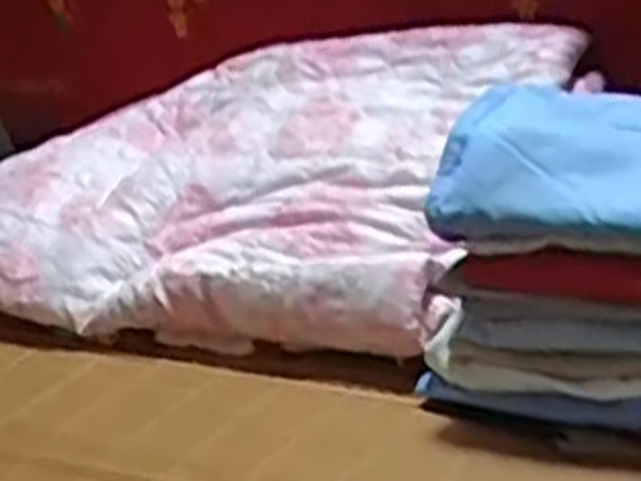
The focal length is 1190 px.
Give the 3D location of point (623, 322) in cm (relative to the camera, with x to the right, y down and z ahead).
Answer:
(20.2, 5.4, 78.8)

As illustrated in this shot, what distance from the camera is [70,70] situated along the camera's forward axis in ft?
5.360

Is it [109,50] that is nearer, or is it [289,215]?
[289,215]

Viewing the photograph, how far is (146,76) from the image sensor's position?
155.9 cm

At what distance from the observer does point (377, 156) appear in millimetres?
1138

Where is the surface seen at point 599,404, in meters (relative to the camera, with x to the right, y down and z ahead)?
(0.190, 0.112, 0.807)

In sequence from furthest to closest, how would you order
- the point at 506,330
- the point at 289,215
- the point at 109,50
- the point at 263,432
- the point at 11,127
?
the point at 11,127, the point at 109,50, the point at 289,215, the point at 263,432, the point at 506,330

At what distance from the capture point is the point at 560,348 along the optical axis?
0.832 m

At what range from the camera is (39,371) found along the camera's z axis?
1.077 m

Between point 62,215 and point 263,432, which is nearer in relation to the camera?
point 263,432

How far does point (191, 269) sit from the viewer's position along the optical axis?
1.076 m

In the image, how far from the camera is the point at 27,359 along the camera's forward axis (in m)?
1.090

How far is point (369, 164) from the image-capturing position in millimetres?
1138

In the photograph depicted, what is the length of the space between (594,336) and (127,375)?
425mm

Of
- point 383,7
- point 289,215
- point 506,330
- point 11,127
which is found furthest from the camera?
point 11,127

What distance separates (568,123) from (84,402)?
1.554 feet

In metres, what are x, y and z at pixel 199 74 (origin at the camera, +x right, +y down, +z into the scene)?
(-0.144, -0.198, 1.422)

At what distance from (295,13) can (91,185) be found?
1.026 ft

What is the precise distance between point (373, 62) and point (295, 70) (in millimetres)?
95

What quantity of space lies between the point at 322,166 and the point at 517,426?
0.402m

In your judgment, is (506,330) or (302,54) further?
(302,54)

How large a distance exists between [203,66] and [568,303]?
0.736m

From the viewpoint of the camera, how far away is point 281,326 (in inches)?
40.44
